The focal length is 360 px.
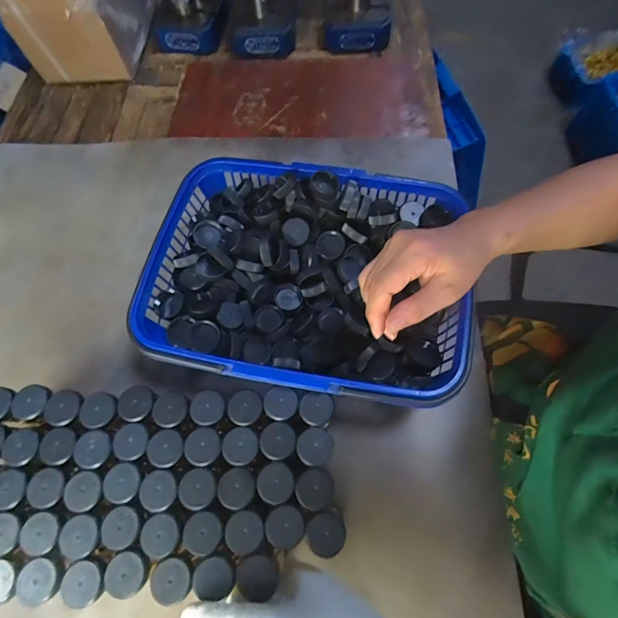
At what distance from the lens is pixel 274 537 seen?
0.30 metres

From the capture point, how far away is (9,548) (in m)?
0.31

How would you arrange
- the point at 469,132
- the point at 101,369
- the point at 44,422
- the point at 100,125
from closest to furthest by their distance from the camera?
the point at 44,422 < the point at 101,369 < the point at 100,125 < the point at 469,132

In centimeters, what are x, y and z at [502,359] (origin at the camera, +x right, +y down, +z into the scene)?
(23.4, 6.1, 43.0)

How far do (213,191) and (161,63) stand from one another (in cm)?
41.7

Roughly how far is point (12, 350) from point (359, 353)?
42.9 cm

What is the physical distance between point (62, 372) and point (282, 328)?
273 mm

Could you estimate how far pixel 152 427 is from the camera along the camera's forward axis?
0.35m

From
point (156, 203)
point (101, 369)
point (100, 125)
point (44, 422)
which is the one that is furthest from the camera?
point (100, 125)

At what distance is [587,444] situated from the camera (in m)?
0.25

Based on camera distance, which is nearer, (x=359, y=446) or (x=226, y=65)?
(x=359, y=446)

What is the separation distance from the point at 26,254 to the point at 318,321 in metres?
0.42

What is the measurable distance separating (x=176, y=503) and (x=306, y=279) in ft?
0.87

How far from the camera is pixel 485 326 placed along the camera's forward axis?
1.631 ft

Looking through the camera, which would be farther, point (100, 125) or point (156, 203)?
point (100, 125)

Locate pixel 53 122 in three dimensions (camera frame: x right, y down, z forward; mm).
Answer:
(-452, -329, 628)

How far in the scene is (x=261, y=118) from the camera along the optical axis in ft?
1.98

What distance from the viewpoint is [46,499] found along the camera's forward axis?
12.66 inches

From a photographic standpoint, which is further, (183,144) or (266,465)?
(183,144)

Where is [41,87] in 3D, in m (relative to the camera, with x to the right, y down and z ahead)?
(-0.504, -0.417, 0.670)

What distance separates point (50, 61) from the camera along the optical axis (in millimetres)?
632

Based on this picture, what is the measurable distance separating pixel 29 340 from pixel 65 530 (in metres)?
0.25

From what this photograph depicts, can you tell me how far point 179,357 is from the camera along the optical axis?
13.93 inches
